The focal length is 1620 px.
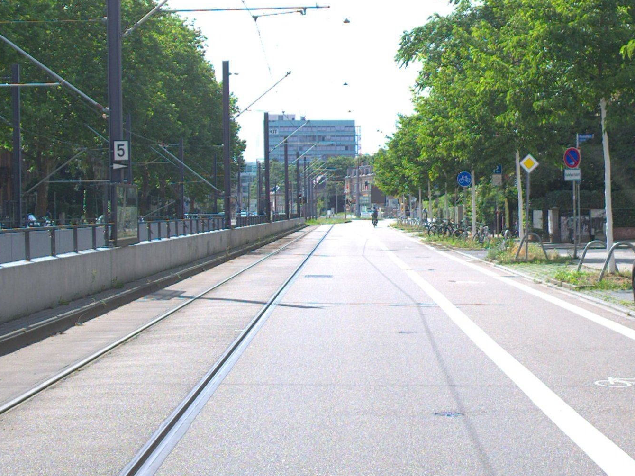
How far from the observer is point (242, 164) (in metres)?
61.5

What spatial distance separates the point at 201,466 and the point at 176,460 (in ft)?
0.75

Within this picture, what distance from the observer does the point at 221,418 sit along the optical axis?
12.1 metres

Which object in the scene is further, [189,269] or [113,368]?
[189,269]

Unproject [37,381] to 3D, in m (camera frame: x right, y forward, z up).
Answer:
(-2.57, 14.93, -1.30)

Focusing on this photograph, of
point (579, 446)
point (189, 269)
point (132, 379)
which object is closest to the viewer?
point (579, 446)

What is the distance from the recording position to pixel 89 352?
707 inches

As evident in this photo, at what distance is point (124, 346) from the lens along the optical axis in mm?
18773

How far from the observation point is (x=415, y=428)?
37.7 ft

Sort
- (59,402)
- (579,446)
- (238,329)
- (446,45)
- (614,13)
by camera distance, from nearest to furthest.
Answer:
1. (579,446)
2. (59,402)
3. (238,329)
4. (614,13)
5. (446,45)

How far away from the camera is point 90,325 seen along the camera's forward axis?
2196 centimetres

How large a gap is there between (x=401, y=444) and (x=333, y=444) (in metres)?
0.46

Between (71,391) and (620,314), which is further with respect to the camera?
(620,314)

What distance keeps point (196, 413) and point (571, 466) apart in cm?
374

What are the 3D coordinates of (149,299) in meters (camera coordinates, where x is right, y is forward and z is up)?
(-2.89, 28.08, -1.05)

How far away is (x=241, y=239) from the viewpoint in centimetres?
5808

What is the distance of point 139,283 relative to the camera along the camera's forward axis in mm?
29748

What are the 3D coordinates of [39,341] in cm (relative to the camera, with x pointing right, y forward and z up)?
(-320, 1877, -119)

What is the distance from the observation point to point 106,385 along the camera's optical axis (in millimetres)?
14370

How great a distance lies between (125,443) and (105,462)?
86 cm

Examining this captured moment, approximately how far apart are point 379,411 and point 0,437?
296 cm

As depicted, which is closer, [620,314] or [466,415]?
[466,415]

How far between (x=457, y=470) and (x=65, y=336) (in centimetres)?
1119
